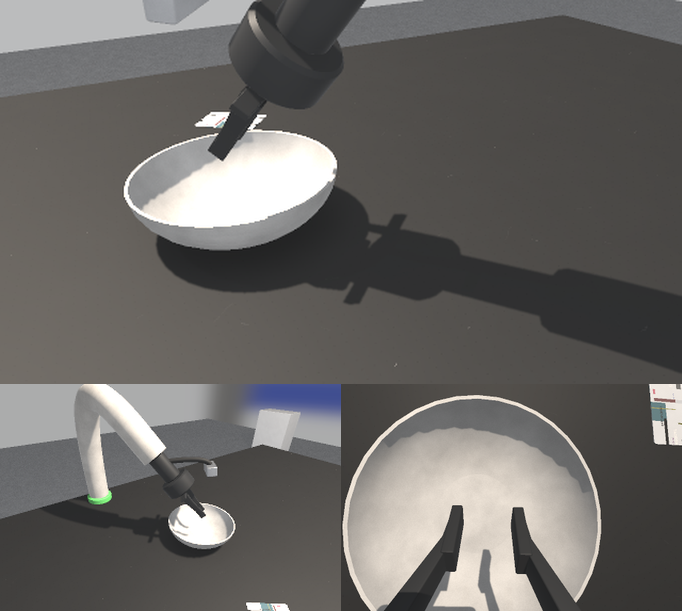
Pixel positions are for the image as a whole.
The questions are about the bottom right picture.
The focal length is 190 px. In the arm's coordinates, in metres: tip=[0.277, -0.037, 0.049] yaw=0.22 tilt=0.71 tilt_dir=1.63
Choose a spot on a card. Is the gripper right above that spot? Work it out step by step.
Card: pixel (669, 412)
Where the gripper would land, going straight down: (477, 509)
Offset right in the picture ≈ 0.237 m
Offset up in the picture ≈ 0.124 m
Picture right, in the arm's axes = (cos(yaw), sin(yaw)) = (cos(0.22), sin(0.22)) = (0.976, 0.218)
Picture up, in the arm's axes = (-sin(yaw), cos(yaw)) = (-0.218, 0.976)
Move = offset right × picture right + offset up × picture up = 0.237 × (0.976, 0.218) + 0.124 × (-0.218, 0.976) = (0.204, 0.173) m
Target = tip + move = (0.277, -0.037) + (0.204, 0.173) = (0.481, 0.136) m
Distance to move = √(0.204² + 0.173²) = 0.267 m
Lined up (within 0.02 m)? 0.267 ≥ 0.02, so no
